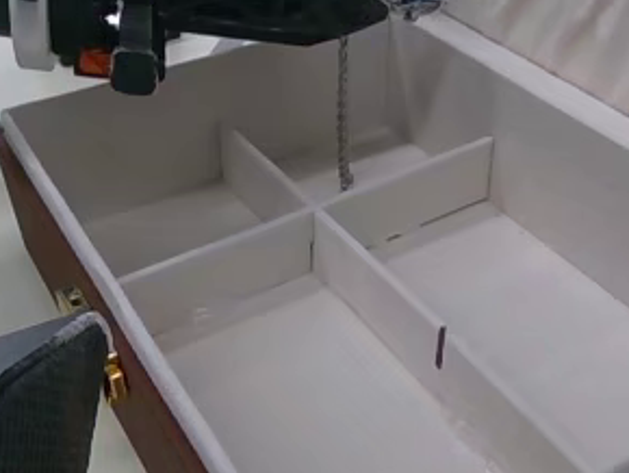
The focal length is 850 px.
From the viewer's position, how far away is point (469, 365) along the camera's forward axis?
23.4 centimetres

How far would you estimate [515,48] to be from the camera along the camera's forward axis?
1.071 feet

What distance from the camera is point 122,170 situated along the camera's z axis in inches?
12.60

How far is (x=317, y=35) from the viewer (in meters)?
0.279

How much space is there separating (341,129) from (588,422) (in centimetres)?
16.4

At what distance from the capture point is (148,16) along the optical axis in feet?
0.839

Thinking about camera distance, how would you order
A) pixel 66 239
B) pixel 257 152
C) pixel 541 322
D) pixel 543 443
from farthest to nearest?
pixel 257 152, pixel 541 322, pixel 66 239, pixel 543 443

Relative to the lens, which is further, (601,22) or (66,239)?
(601,22)

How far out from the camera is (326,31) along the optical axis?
278 millimetres

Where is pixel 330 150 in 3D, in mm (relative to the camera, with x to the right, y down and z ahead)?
(7, -36, 361)

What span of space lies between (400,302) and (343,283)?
0.032 meters

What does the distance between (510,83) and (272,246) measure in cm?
10.3

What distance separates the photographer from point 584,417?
9.60 inches

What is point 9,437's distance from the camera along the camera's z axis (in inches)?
2.87

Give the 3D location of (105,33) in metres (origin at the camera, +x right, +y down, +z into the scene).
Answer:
(-0.062, -0.060, 0.257)

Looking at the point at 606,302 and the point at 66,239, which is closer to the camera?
the point at 66,239
